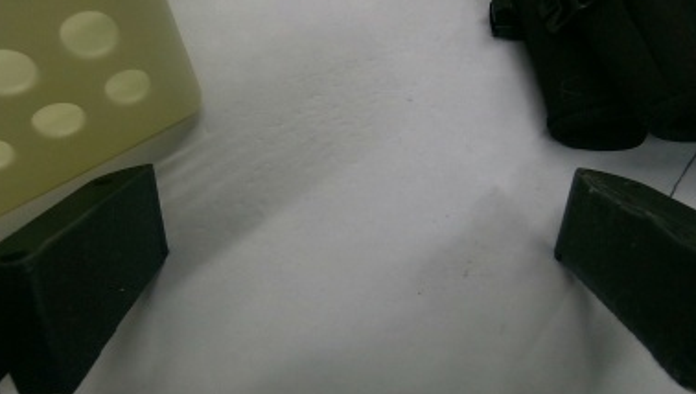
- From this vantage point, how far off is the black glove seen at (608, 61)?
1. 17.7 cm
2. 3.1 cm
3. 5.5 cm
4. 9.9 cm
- 4.
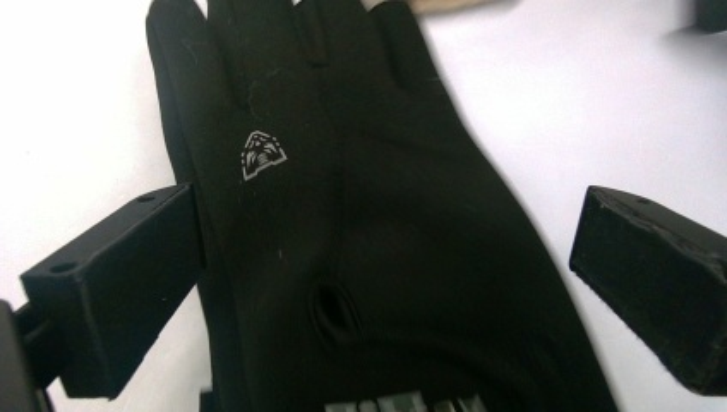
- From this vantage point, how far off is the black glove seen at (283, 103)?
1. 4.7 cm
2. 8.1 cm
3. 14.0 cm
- 3.
